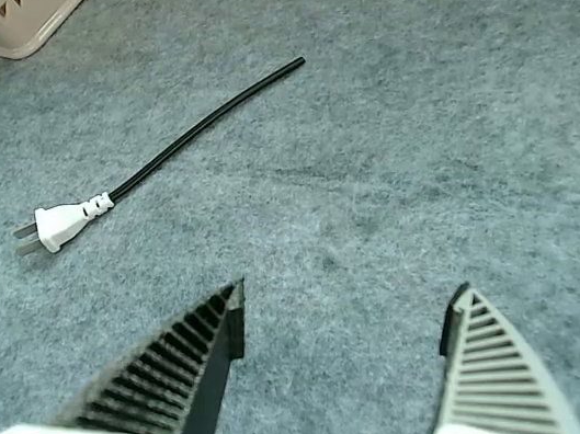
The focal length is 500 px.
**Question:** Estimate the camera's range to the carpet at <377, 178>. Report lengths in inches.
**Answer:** 8.4in or so.

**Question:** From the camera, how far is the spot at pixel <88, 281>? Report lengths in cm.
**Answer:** Its depth is about 21.5cm.

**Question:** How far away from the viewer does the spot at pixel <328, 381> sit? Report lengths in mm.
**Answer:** Maybe 172mm.

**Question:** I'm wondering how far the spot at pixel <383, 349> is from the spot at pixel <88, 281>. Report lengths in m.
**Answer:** 0.129m or so.

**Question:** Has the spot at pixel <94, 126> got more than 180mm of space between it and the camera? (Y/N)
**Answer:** Y

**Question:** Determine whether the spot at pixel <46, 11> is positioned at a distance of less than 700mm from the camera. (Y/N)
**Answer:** Y

